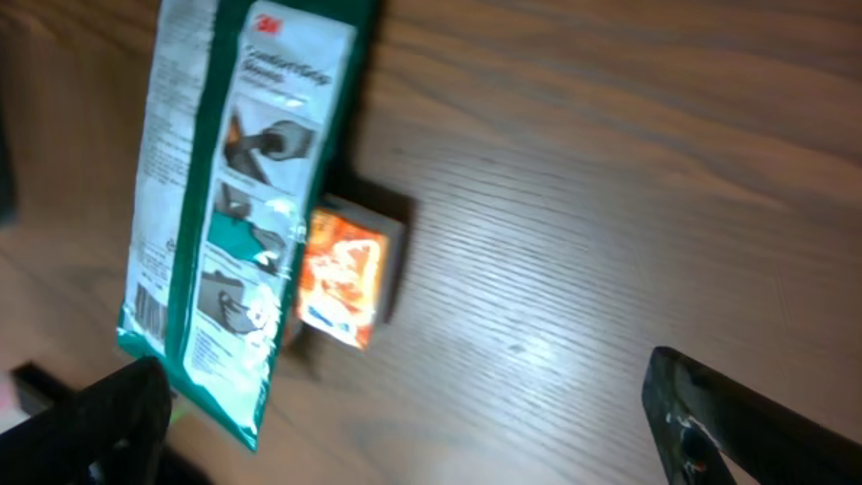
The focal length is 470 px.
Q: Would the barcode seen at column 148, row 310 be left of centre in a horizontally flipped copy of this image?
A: no
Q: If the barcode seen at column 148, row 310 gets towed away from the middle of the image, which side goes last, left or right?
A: right
